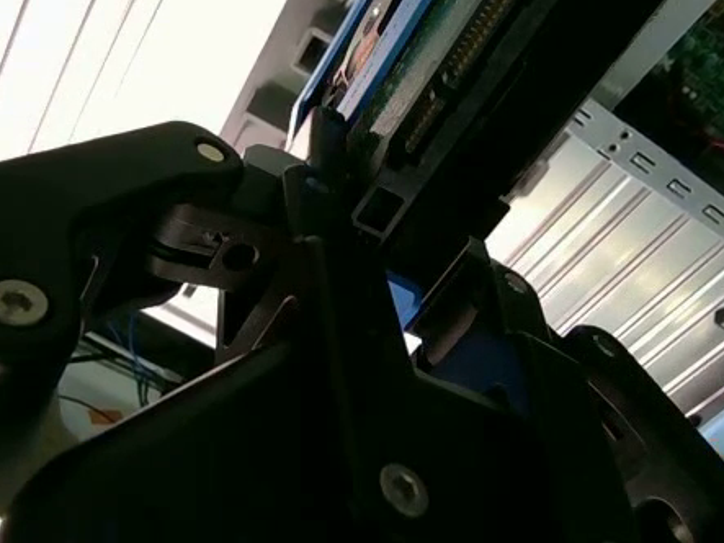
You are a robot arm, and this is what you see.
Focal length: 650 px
### What distance separates the spot at (528, 58) from the camera? Round it.
Somewhere near 12 cm.

### how far away is the spot at (528, 58) from the spot at (339, 311)
Round it.
~6 cm

### Tell me how much more distant the spot at (456, 316) is than the spot at (205, 511). Round it.
My estimate is 7 cm.

